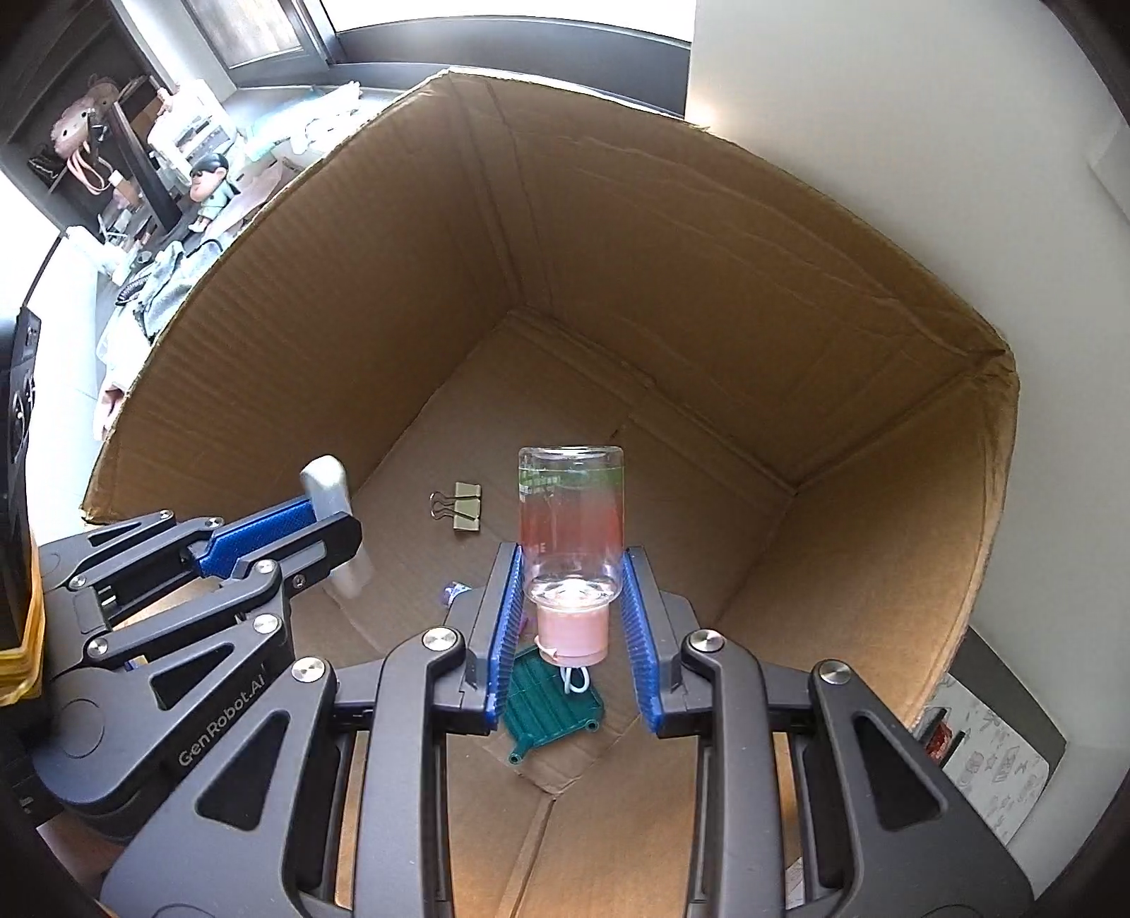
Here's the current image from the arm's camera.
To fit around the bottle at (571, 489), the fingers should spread 2.6 centimetres.
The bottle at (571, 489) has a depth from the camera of 11.0 centimetres.
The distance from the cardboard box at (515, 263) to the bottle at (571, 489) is 21.1 centimetres.
